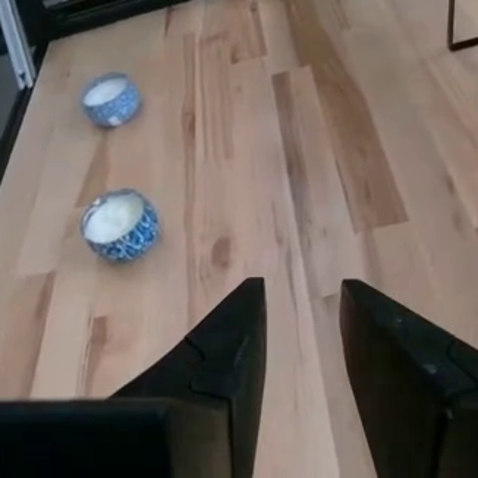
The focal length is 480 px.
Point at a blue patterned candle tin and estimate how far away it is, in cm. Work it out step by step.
Location: (120, 219)
Opposite edges: (94, 251), (146, 199)
Size in the image = √((146 − 94)² + (251 − 199)²) = 74 px
Real size ≈ 6.0 cm
Distance from the camera = focal length × real size / size in the image = 480 × 6.0 / 74 = 38.9 cm
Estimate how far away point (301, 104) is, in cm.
48.4
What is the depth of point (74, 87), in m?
0.60
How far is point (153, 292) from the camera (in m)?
0.39
